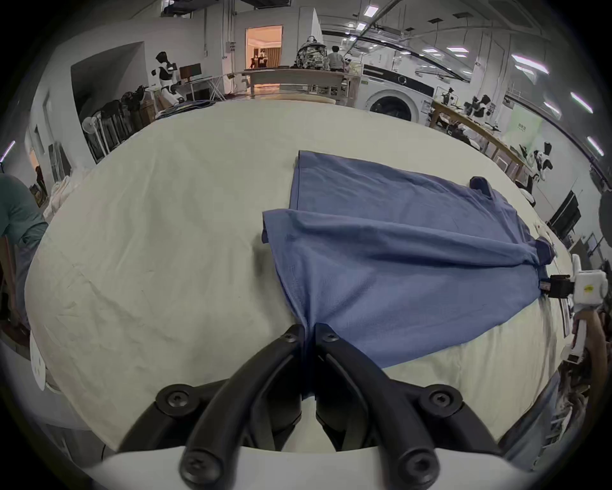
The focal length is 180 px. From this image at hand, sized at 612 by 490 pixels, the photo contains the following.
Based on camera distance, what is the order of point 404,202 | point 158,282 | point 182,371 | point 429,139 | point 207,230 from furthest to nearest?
1. point 429,139
2. point 404,202
3. point 207,230
4. point 158,282
5. point 182,371

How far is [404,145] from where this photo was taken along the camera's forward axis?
42.1 cm

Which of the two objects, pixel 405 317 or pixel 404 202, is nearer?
pixel 405 317

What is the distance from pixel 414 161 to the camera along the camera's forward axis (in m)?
0.360

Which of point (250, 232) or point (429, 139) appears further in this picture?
point (429, 139)

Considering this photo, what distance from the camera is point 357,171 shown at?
0.904ft

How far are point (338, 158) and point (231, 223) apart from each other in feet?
0.683

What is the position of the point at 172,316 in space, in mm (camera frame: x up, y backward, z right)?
(-67, -133, -126)

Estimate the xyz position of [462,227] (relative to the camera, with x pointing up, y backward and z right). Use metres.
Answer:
(0.030, -0.233, 0.266)

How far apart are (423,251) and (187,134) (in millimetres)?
576

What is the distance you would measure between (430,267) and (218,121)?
620 mm

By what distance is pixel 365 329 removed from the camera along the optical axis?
0.485ft

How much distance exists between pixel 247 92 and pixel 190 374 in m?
6.243

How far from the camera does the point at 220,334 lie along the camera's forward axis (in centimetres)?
13.4

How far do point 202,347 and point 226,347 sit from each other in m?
0.022

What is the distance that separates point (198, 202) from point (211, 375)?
208mm

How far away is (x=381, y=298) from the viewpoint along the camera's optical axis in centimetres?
16.4

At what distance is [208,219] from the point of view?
20.0 cm

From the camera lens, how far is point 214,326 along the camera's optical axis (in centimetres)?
13.7

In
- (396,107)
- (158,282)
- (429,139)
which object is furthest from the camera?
(396,107)

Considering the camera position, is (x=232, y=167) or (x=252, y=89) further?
(x=252, y=89)

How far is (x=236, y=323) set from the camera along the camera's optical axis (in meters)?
0.142

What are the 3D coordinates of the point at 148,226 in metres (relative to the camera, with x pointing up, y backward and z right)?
(0.026, -0.185, -0.214)
